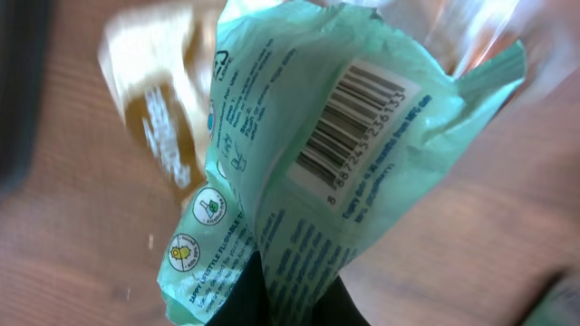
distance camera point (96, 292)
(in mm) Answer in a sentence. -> The camera sees point (96, 292) at a depth of 237mm.
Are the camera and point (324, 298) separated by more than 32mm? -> yes
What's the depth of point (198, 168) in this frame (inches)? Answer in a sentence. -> From the lens, point (198, 168) is about 8.2in away.
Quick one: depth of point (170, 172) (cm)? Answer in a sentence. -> Point (170, 172) lies at roughly 21.1cm from the camera.
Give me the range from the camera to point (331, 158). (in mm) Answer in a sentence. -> Point (331, 158) appears at a camera distance of 59mm.
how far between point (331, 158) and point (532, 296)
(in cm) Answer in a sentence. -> The actual distance between point (331, 158) and point (532, 296) is close to 20.9cm.
